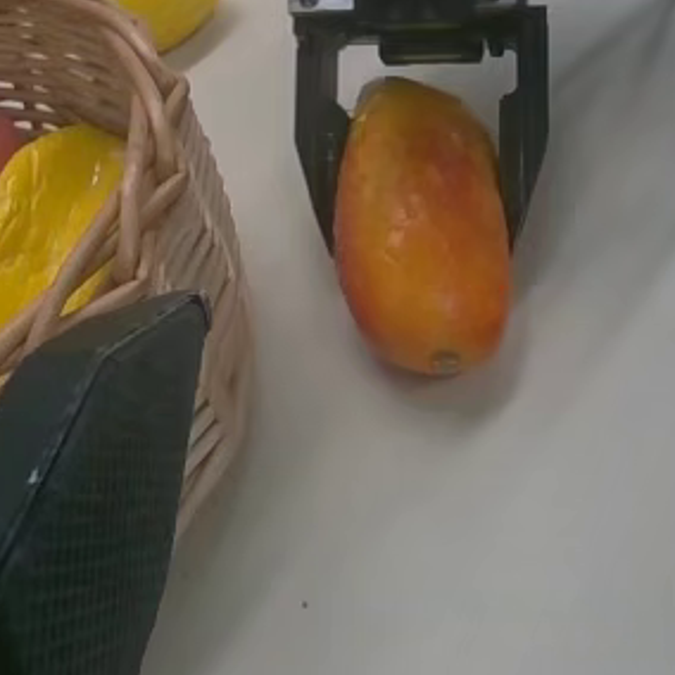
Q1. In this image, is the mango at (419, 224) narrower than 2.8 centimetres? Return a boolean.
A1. false

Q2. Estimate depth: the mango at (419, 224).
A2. That's 279 millimetres.

